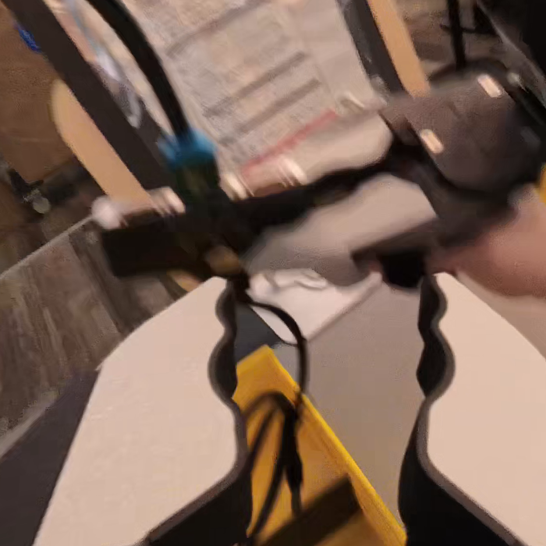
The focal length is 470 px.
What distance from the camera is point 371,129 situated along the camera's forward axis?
23.9 cm

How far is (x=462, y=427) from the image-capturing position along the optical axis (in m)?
0.074

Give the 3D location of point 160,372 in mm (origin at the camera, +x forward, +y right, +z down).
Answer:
(93, -20, 20)

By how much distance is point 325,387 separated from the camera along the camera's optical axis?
1.659ft

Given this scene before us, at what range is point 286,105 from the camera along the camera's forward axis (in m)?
0.471

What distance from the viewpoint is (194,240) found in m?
0.220

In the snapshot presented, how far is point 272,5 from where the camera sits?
1.477ft

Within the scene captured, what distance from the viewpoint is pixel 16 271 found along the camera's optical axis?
9.056ft

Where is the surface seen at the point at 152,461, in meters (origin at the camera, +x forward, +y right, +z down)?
(0.074, -0.018, 0.030)

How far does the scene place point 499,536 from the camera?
2.23 inches

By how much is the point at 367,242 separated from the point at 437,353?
11.5 cm

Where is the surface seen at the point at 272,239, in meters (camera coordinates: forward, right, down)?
(0.225, 0.002, -0.014)

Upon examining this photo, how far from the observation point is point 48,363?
2.034 m
